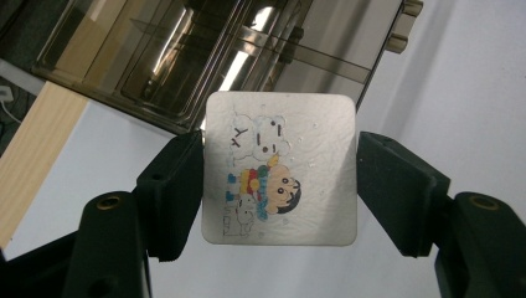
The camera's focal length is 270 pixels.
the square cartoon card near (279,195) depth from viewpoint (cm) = 9.9
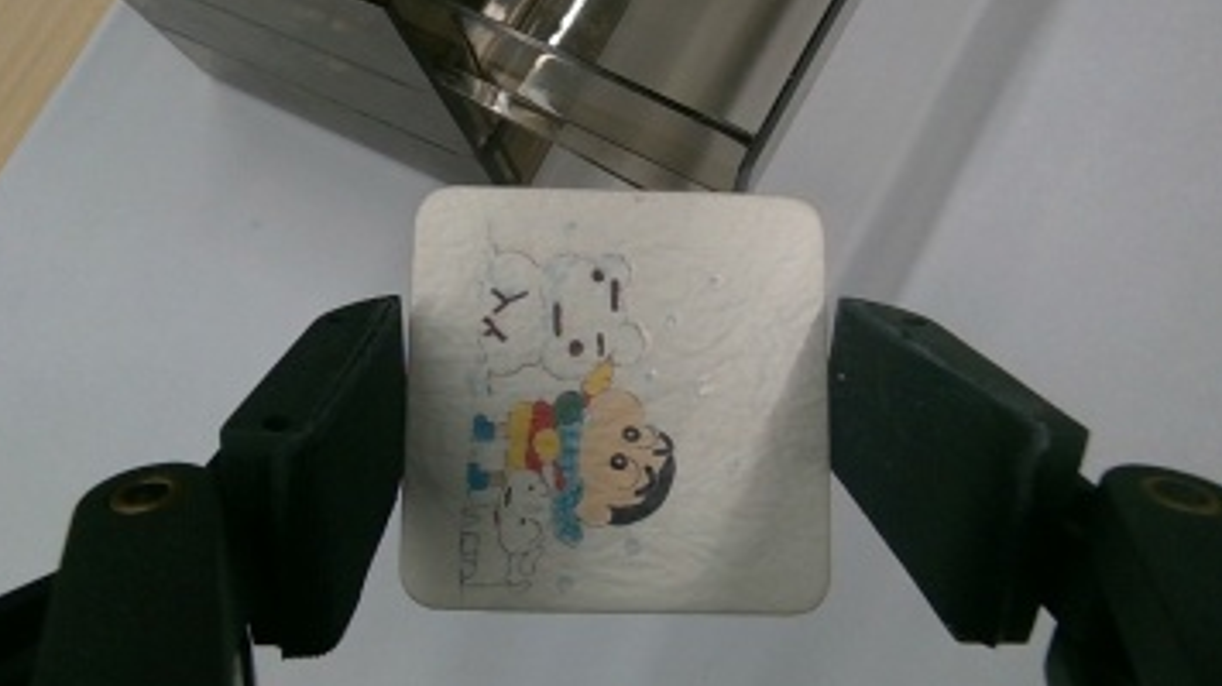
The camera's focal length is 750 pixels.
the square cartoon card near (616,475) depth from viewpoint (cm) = 9.9
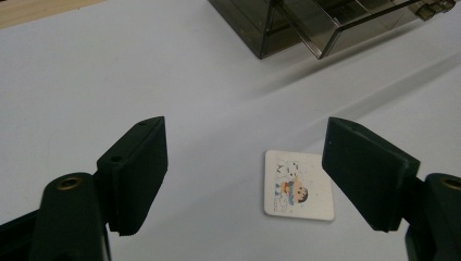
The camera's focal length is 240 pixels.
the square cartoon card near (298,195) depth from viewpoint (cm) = 19.7
